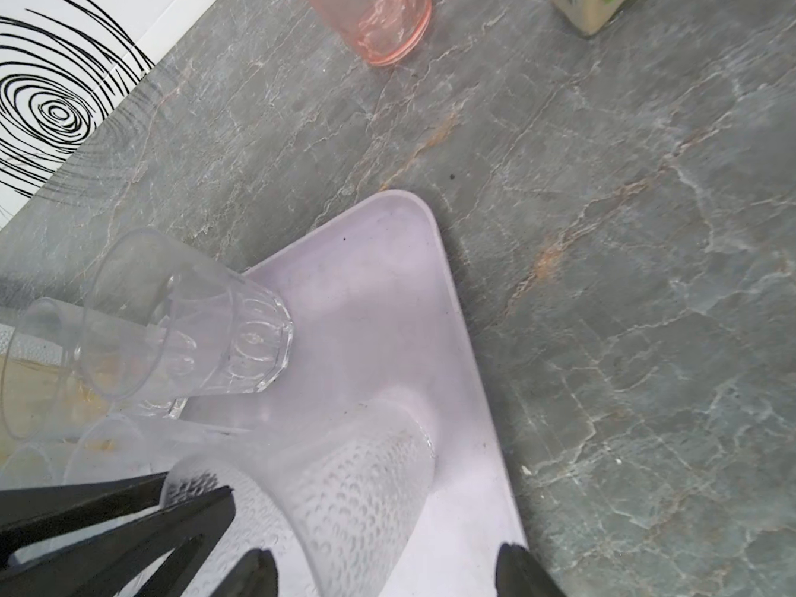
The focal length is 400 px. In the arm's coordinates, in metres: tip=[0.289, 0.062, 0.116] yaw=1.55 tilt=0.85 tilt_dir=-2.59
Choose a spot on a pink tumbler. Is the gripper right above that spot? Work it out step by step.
Pink tumbler: pixel (379, 15)
Where the gripper would land: (499, 501)
Gap right in the image ≈ -0.042 m
Gap up in the image ≈ 0.247 m
Image right, in the arm's axes = (cos(yaw), sin(yaw)) = (cos(1.55), sin(1.55)) = (0.021, 1.000)
Image up, in the arm's axes = (-sin(yaw), cos(yaw)) = (-1.000, 0.021)
Move = gap right × image right + gap up × image up = -0.042 × (0.021, 1.000) + 0.247 × (-1.000, 0.021) = (-0.248, -0.037) m
Target = tip + move = (0.289, 0.062) + (-0.248, -0.037) = (0.041, 0.025) m
Distance to move = √((-0.248)² + (-0.037)²) = 0.251 m
Lined up (within 0.02 m)? 0.251 ≥ 0.02, so no
